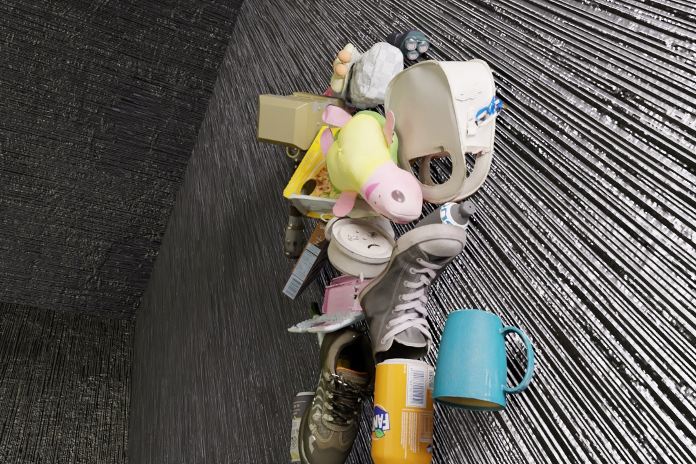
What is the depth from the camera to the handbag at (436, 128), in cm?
85.5
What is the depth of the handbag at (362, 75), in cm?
108.5
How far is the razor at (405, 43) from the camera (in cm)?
107.1
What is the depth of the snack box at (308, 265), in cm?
115.0
